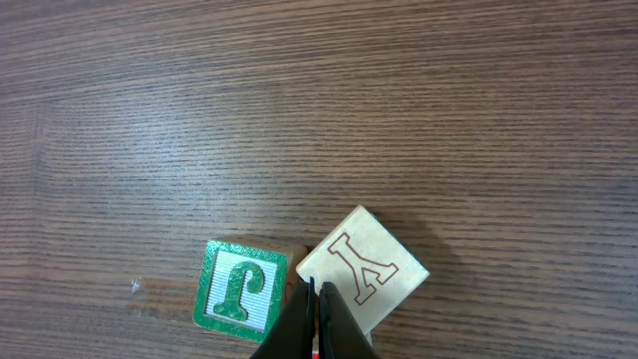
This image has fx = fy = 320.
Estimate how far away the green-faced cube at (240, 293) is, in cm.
10.3
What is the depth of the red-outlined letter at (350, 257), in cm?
10.1
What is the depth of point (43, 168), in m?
0.17
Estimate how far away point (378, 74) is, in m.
0.14
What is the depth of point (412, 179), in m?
0.13
